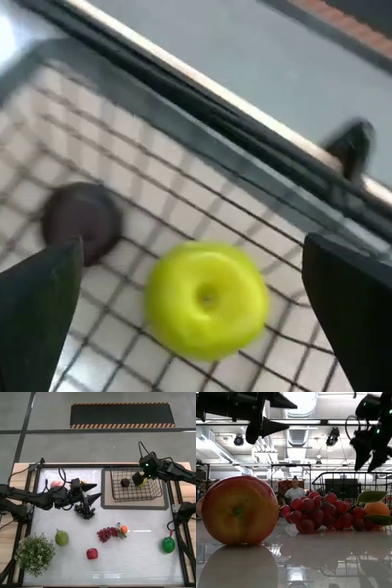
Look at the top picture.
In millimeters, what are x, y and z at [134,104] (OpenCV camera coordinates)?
(-54, -79, 303)

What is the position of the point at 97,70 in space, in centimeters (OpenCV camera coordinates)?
(-8.8, -11.2, 30.9)

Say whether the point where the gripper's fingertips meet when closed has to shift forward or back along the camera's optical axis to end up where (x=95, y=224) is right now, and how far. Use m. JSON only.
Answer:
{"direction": "forward", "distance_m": 0.109}

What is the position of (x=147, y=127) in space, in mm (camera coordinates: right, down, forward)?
(-42, -58, 298)

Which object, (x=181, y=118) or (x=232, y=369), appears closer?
(x=232, y=369)

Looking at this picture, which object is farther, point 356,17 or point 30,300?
point 356,17

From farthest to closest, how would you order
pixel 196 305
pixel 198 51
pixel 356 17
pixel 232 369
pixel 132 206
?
pixel 356 17
pixel 198 51
pixel 132 206
pixel 232 369
pixel 196 305

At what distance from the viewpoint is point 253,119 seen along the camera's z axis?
0.294 metres

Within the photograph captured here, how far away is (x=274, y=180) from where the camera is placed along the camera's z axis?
29.7 centimetres

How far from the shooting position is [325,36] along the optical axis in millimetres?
1401

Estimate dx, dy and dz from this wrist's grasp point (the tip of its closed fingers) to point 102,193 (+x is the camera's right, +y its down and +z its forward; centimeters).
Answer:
(-6.3, -2.0, 12.2)

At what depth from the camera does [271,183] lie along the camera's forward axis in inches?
11.64

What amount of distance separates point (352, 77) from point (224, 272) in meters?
1.367

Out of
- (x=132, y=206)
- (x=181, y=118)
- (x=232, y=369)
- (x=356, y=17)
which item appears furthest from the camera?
(x=356, y=17)

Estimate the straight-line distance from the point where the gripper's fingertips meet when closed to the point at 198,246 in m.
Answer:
0.109

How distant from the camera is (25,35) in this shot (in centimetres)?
31.2

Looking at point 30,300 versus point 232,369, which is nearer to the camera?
point 30,300

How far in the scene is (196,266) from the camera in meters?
0.207

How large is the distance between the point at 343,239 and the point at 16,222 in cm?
25.4

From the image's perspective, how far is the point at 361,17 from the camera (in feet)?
4.802

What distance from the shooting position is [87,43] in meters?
0.313

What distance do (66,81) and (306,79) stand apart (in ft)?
3.900

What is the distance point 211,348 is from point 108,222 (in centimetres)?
9.7

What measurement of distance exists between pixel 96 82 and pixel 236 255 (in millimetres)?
197

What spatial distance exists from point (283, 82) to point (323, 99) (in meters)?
0.157

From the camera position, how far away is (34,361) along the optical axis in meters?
0.072

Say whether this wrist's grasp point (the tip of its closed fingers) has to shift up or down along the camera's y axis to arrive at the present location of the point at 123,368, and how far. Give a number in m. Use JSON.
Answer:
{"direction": "down", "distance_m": 0.099}
